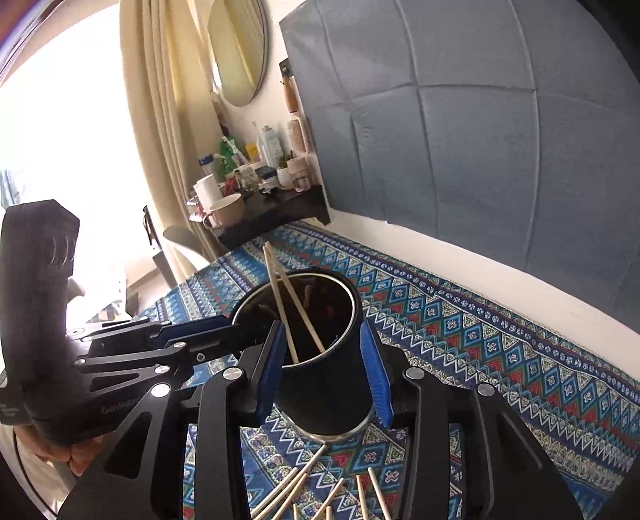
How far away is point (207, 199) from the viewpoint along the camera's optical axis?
2.136 feet

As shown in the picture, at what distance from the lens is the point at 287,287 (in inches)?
8.65

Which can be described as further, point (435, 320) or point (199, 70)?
point (199, 70)

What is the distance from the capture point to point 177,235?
0.824m

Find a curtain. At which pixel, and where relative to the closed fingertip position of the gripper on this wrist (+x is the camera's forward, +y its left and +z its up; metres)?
(168, 140), offset (0.711, 0.671, 0.597)

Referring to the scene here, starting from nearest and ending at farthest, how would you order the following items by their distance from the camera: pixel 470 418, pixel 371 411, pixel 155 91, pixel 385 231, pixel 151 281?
pixel 470 418
pixel 371 411
pixel 385 231
pixel 155 91
pixel 151 281

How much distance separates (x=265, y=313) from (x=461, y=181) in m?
0.380

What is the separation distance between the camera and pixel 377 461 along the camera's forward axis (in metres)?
0.195

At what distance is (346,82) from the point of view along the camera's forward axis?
1.409 feet

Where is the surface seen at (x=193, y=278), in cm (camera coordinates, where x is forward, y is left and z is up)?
(59.9, 33.6, -3.2)

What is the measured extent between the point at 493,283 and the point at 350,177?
430 mm

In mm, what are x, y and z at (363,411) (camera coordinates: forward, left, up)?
(223, -46, -152)

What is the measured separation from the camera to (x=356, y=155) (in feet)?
1.790

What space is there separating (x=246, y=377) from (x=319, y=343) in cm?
14.3

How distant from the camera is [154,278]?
7.421 ft

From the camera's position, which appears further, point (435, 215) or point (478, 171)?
point (435, 215)

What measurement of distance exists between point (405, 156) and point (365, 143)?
0.111 meters

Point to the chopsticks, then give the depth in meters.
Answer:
[279,303], 0.220 meters

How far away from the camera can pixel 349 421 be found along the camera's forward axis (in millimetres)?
212
